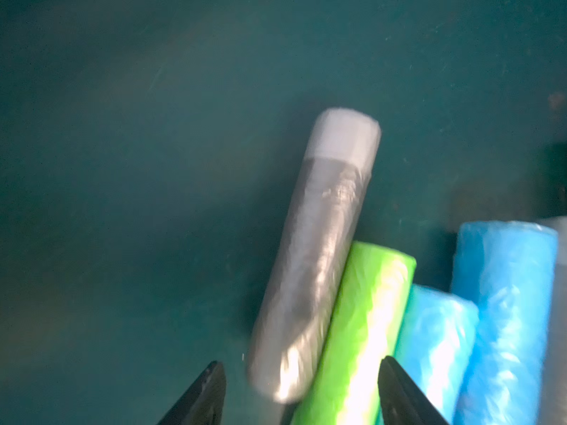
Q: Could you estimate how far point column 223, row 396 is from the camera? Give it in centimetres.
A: The camera is separated from point column 223, row 396 by 9.0 centimetres.
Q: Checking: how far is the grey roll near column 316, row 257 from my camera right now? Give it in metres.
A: The grey roll near column 316, row 257 has a depth from the camera of 0.129 metres.
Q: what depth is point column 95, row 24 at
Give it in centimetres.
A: The distance between the lens and point column 95, row 24 is 18.7 centimetres.
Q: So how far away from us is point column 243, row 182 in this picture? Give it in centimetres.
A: From the lens, point column 243, row 182 is about 17.6 centimetres away.
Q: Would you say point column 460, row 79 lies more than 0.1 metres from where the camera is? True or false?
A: true
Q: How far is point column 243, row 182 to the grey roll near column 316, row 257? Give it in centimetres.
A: Point column 243, row 182 and the grey roll near column 316, row 257 are 7.9 centimetres apart.
